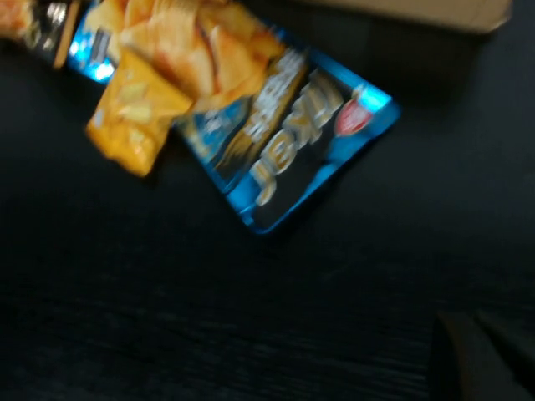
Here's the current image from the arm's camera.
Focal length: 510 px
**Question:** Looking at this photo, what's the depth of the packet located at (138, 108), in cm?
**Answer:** roughly 38.4 cm

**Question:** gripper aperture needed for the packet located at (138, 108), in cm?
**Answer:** roughly 5.8 cm

